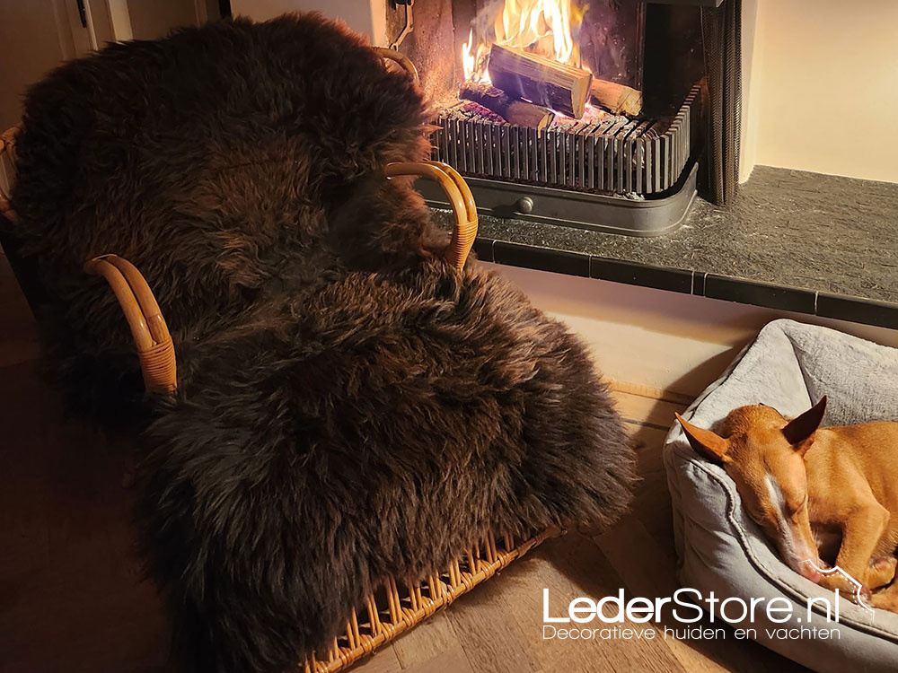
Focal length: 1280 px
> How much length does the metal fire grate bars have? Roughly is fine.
0.5 meters.
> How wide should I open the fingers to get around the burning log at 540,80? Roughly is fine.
0.1 meters.
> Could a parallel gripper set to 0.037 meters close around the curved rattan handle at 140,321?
No.
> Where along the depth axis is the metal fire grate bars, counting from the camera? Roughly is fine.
2.6 meters.
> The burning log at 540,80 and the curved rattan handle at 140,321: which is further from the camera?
The burning log.
